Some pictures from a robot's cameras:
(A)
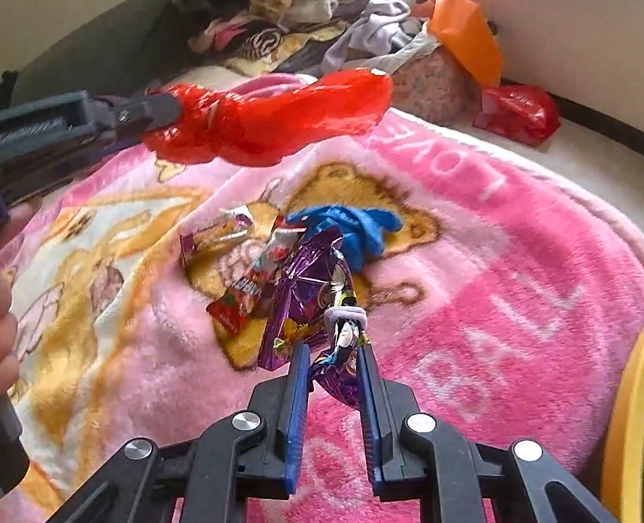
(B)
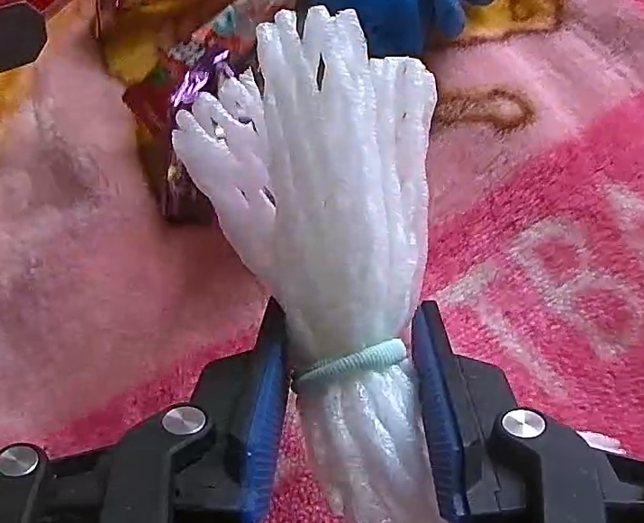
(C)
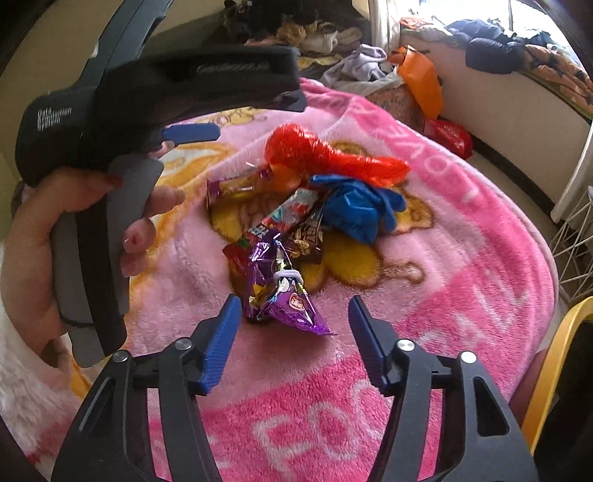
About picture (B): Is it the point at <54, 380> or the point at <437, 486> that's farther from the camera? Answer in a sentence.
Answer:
Of the point at <54, 380> and the point at <437, 486>, the camera is farther from the point at <54, 380>.
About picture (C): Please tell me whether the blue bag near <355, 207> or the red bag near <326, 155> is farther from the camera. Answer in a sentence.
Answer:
Of the blue bag near <355, 207> and the red bag near <326, 155>, the more remote from the camera is the red bag.
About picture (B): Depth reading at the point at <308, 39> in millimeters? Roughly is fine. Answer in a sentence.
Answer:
In camera coordinates, the point at <308, 39> has a depth of 120 millimeters.
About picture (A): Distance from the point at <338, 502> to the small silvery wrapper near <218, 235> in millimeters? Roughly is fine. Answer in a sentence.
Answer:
The 3D distance between the small silvery wrapper near <218, 235> and the point at <338, 502> comes to 243 millimeters.
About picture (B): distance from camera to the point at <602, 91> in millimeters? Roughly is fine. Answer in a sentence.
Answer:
The camera depth at the point at <602, 91> is 186 millimeters.
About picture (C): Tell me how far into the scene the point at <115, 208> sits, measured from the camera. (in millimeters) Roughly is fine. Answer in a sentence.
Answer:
The point at <115, 208> lies at roughly 84 millimeters from the camera.
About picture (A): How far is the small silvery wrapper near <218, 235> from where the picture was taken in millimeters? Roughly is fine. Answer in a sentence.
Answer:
The distance between the lens and the small silvery wrapper near <218, 235> is 314 millimeters.
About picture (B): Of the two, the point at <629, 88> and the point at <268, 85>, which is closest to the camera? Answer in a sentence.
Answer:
From the camera's viewpoint, the closer of the point at <629, 88> and the point at <268, 85> is the point at <268, 85>.
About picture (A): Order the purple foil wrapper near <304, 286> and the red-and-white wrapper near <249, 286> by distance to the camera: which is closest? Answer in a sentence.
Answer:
Looking at the purple foil wrapper near <304, 286> and the red-and-white wrapper near <249, 286>, what sits nearer the lens is the purple foil wrapper.
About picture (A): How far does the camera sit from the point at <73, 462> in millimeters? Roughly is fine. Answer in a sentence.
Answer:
The point at <73, 462> appears at a camera distance of 198 millimeters.
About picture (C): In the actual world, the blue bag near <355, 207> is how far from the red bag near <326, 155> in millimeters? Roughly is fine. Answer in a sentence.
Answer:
Measured in 3D, the distance from the blue bag near <355, 207> to the red bag near <326, 155> is 60 millimeters.
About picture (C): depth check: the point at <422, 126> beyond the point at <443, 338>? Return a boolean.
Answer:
True
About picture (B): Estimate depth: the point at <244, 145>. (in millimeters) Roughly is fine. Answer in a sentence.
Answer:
Seen from the camera, the point at <244, 145> lies at a depth of 118 millimeters.
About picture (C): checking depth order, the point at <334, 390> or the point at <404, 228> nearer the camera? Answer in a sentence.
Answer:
Of the point at <404, 228> and the point at <334, 390>, the one nearer the lens is the point at <334, 390>.
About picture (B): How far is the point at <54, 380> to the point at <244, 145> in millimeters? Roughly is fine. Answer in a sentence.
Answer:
The direct distance between the point at <54, 380> and the point at <244, 145> works out to 117 millimeters.
